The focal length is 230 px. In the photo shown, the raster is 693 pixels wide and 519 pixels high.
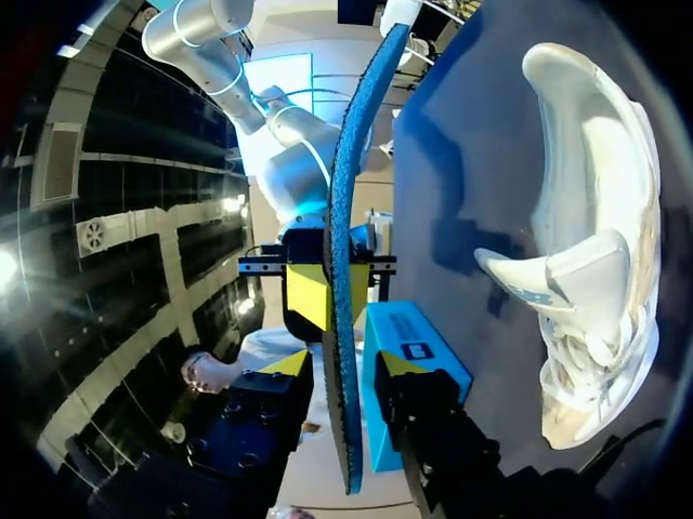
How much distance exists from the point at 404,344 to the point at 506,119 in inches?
17.00

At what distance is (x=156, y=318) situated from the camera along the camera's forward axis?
2.853m

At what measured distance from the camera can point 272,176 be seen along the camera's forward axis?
0.999ft

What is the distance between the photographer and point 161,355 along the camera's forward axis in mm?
2850

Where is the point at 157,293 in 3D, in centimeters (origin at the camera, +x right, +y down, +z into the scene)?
(-318.6, 49.0, 291.6)

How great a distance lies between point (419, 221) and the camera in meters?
0.599

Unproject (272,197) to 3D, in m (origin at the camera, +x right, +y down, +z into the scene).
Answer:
(-0.108, -0.101, 0.320)

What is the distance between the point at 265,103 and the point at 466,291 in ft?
1.990

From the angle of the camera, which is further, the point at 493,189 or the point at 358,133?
the point at 493,189

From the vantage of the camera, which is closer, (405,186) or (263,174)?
(263,174)

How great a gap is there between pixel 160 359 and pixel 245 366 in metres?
3.690

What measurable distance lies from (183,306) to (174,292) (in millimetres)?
371

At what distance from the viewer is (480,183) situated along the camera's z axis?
302 millimetres

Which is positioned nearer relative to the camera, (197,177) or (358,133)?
(358,133)

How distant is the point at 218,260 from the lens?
15.192 ft

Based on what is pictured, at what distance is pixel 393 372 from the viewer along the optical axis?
8.5 cm

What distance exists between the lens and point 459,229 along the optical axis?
0.382 m
